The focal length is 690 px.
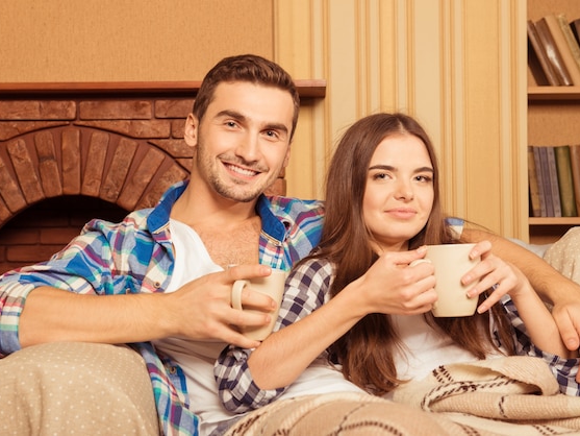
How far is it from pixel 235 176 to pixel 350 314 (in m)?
0.54

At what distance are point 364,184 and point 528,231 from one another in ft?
4.33

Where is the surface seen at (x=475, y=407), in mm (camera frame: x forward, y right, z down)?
(1078, 286, 292)

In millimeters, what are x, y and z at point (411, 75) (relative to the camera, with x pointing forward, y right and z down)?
(2517, 440, -513)

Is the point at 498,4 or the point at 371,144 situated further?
the point at 498,4

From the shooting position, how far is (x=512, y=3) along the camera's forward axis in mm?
2517

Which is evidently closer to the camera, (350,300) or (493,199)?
(350,300)

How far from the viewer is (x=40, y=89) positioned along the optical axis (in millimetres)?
2307

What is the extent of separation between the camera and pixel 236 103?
1.55 meters

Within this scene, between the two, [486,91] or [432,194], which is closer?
[432,194]

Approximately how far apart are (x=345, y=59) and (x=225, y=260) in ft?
3.95

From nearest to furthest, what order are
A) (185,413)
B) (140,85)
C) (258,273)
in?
(258,273), (185,413), (140,85)

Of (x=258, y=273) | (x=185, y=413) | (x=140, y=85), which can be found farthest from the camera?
(x=140, y=85)

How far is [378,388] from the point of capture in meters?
1.31

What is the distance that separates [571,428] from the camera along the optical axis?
3.41ft

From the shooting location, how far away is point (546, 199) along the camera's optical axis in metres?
2.55

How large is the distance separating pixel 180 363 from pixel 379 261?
0.49 metres

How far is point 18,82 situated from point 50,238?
597 millimetres

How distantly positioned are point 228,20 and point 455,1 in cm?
82

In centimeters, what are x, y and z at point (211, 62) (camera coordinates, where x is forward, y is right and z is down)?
(252, -28, -57)

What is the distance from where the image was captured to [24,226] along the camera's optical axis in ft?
8.48

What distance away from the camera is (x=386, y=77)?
2.52 metres

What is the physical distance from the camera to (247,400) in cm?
114
